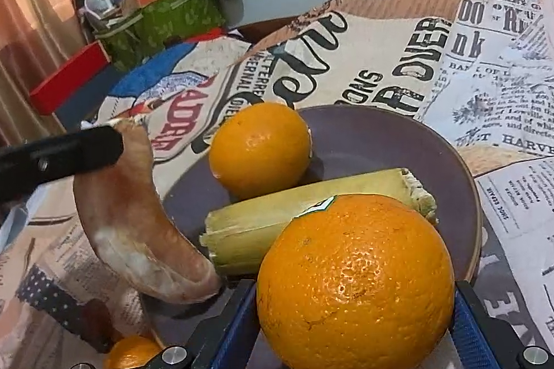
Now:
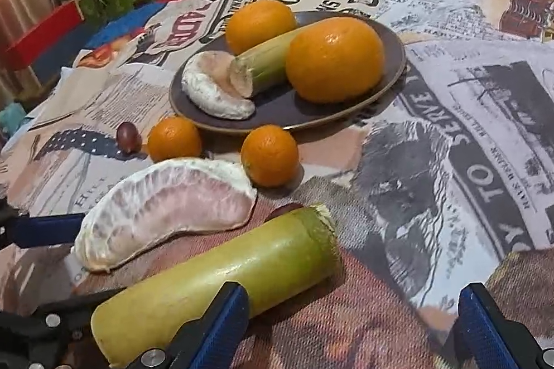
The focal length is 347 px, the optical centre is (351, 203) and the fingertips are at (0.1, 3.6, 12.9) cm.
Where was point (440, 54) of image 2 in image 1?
[532, 201]
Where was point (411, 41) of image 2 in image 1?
[487, 167]
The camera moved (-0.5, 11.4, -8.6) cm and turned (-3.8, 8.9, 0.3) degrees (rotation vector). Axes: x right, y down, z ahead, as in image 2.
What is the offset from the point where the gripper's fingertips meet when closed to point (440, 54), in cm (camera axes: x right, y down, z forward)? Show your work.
Match in image 1: (532, 201)
Lens distortion: too large to triangulate
Depth ≈ 27.0 cm
Right of the camera ≈ 7.6 cm
Down from the camera ≈ -12.7 cm
From the fingertips = (right, down, depth) − fingertips = (7.6, -12.7, 27.0) − (0.1, 3.6, 12.9) = (7.5, -16.3, 14.1) cm
Is that point where the fingertips would close? no
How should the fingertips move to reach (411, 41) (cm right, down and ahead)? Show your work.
Match in image 1: (487, 167)
Lens distortion: too large to triangulate
Depth ≈ 29.0 cm
Right of the camera ≈ 5.5 cm
Down from the camera ≈ -14.8 cm
From the fingertips = (right, down, depth) − fingertips = (5.5, -14.8, 29.0) − (0.1, 3.6, 12.9) = (5.4, -18.4, 16.1) cm
Is that point where the fingertips would close? no
